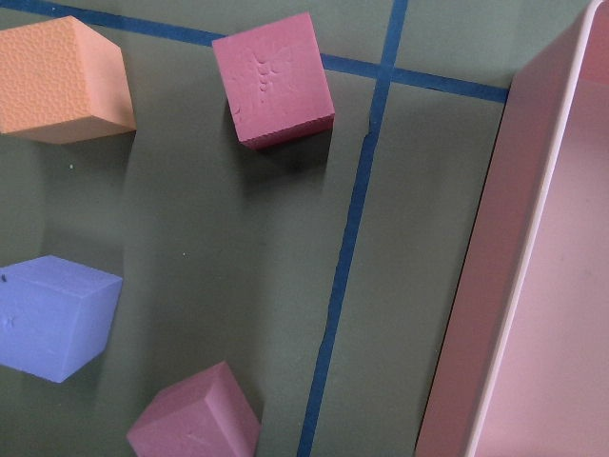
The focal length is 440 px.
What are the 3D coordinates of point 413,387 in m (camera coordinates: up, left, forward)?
(-0.121, -0.081, 0.331)

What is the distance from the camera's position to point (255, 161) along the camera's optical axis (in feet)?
1.053

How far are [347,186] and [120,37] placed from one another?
0.196 m

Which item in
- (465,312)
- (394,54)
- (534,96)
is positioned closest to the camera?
(534,96)

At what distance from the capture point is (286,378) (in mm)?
335

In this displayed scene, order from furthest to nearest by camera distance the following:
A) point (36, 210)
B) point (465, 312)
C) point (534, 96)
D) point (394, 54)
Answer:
point (36, 210), point (394, 54), point (465, 312), point (534, 96)

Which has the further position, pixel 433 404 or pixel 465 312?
pixel 433 404

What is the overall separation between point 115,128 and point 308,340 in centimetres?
20.6

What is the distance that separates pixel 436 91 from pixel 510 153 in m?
0.071

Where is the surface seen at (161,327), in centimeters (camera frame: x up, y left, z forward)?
(-7.6, 11.0, 33.6)

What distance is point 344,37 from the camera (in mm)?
310

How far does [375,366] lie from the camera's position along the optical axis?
0.331m

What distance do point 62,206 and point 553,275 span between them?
0.365 m

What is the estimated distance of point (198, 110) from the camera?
32.0 centimetres

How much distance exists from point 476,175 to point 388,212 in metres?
0.067

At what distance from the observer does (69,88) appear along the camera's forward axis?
0.263 meters

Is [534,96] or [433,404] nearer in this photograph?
[534,96]

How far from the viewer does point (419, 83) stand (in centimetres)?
31.1

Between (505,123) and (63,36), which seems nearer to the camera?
(63,36)

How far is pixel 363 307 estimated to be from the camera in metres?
0.327

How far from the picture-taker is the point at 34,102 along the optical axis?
0.867 ft

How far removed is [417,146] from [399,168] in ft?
0.067

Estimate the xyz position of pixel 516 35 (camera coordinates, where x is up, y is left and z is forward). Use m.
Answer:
(0.133, -0.146, 0.305)
